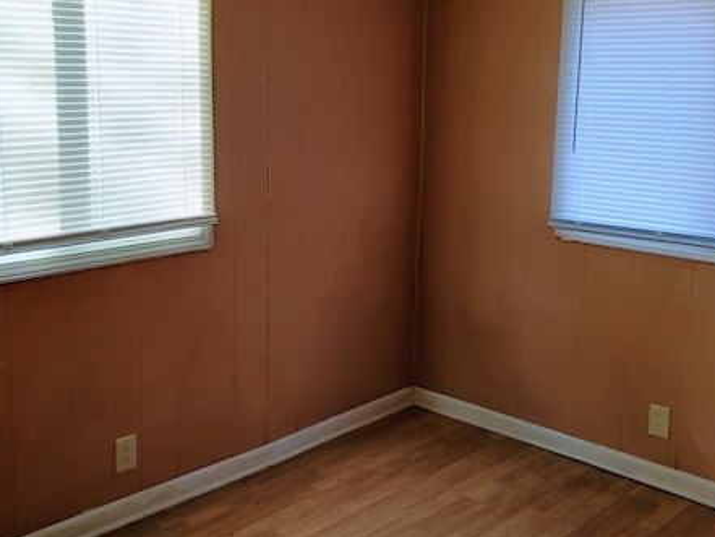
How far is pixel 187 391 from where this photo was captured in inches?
129

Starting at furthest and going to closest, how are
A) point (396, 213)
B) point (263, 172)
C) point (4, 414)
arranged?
point (396, 213) → point (263, 172) → point (4, 414)

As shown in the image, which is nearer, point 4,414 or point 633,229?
point 4,414

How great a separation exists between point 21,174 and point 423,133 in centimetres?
190

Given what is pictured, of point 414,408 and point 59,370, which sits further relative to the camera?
point 414,408

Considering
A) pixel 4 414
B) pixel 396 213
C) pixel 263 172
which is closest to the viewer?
pixel 4 414

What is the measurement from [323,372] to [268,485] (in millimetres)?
566

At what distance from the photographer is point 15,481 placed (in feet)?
9.20

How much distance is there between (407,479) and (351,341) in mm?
676

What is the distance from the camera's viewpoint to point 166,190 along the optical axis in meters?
3.05

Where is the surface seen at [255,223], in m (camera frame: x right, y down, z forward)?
(-0.38, -0.17, 3.38)

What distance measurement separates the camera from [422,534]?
3107mm

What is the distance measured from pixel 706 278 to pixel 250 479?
1845 millimetres

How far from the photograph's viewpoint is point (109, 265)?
2924 millimetres

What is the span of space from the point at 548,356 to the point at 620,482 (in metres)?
0.57

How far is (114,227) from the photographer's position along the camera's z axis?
2.91m

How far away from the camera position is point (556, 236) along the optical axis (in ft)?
11.8

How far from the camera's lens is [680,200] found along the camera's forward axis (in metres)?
3.23

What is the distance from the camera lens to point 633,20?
325cm

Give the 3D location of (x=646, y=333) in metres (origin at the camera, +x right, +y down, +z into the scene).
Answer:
(1.09, 0.25, 3.41)

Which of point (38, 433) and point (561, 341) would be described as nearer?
point (38, 433)

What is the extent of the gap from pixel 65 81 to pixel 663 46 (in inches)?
80.2

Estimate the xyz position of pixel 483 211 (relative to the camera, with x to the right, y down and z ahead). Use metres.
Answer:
(0.54, -0.24, 3.85)
